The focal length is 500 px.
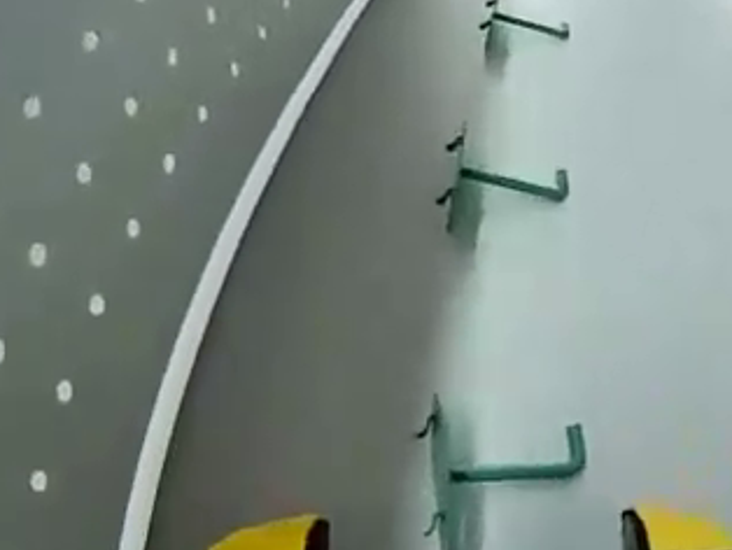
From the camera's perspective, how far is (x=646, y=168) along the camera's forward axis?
164 millimetres

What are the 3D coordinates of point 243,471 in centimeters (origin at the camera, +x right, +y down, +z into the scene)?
(-4.0, 6.0, 14.2)

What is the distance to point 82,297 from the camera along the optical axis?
12.2 centimetres

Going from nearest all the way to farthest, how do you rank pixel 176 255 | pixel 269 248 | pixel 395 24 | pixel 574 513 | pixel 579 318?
pixel 574 513, pixel 579 318, pixel 176 255, pixel 269 248, pixel 395 24

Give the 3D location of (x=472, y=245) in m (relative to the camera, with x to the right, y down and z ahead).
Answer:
(0.036, -0.010, 0.164)

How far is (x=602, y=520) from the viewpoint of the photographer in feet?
0.357

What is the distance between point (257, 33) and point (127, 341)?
0.424 feet

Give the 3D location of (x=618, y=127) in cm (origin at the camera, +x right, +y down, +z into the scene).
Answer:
(10.2, -6.3, 17.8)

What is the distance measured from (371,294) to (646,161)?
11.8cm

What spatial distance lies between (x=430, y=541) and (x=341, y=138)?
0.531 feet

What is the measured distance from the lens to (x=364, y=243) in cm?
17.6

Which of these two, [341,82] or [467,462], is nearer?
[467,462]

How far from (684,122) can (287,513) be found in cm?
21.4

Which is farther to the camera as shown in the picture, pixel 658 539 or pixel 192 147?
pixel 192 147

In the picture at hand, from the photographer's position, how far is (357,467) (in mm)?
135

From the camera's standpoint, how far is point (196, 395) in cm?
16.1

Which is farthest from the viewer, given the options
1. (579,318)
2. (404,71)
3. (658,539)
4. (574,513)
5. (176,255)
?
(404,71)

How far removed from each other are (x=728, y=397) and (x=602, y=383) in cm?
4.1

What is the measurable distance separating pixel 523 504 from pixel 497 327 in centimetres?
5.5

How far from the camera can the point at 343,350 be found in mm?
156

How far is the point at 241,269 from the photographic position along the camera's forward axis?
184 mm

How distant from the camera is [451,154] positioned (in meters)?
0.190

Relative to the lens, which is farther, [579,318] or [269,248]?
[269,248]
